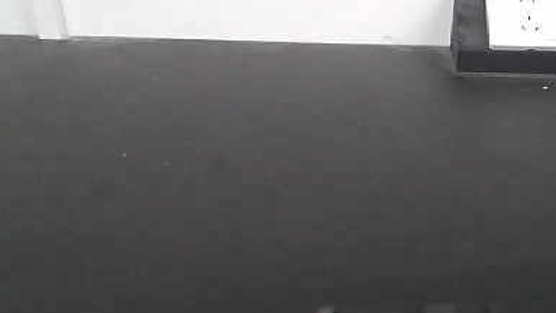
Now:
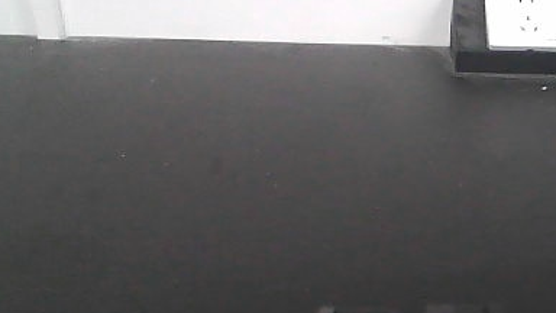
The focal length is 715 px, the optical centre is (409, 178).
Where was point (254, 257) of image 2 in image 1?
[255, 257]
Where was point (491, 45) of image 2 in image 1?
[492, 45]
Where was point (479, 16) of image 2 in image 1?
[481, 16]
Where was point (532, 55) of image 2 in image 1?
[533, 55]
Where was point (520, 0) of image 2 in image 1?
[521, 0]
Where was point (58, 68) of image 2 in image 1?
[60, 68]
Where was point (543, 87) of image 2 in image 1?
[544, 87]
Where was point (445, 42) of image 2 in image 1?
[445, 42]
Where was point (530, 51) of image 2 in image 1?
[531, 51]
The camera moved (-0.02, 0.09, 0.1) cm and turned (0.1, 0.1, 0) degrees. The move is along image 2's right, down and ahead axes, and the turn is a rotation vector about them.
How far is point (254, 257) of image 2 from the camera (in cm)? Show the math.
Match in image 1: (255, 257)
Lens distortion: small
Corrected for the turn = (255, 257) rotated by (-0.1, -0.1, 0) degrees = (254, 258)
Parallax in y = 258 - 257 = 1 px, too small to triangulate
Depth by eye ≈ 42.5 cm
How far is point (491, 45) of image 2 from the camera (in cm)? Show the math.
Match in image 1: (492, 45)
Lens distortion: small
Corrected for the turn = (492, 45) rotated by (-0.1, -0.1, 0) degrees = (491, 46)
Parallax in y = 46 - 45 = 1 px, too small to triangulate
Depth by eye ≈ 71.4 cm
